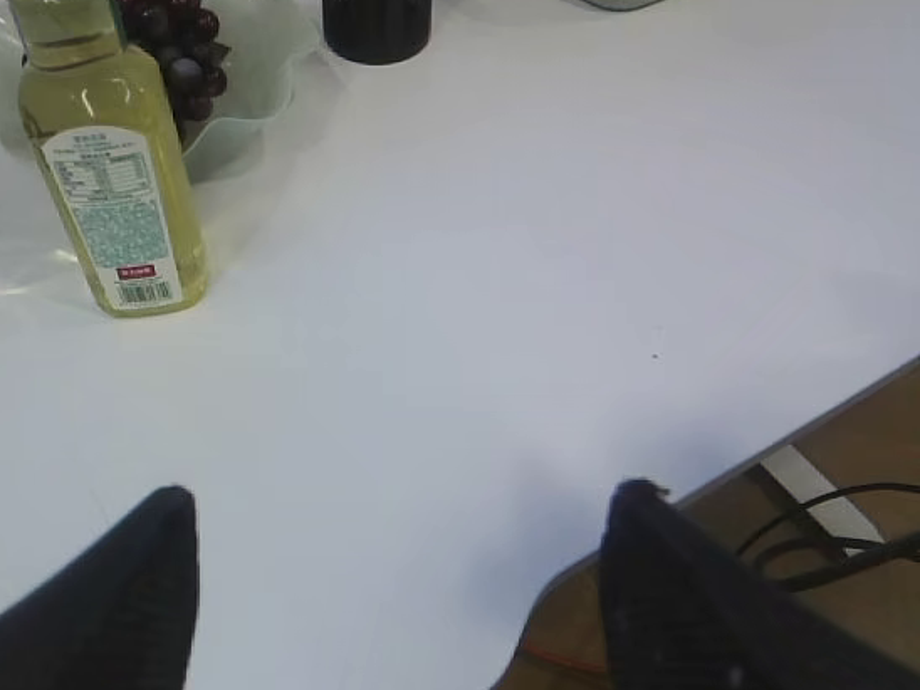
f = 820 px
Which direction along each gripper axis, and how far, to get the fingertips on the bottle at 98,120 in inches?
=> 4.9 to the left; 1.1 up; 10.1 forward
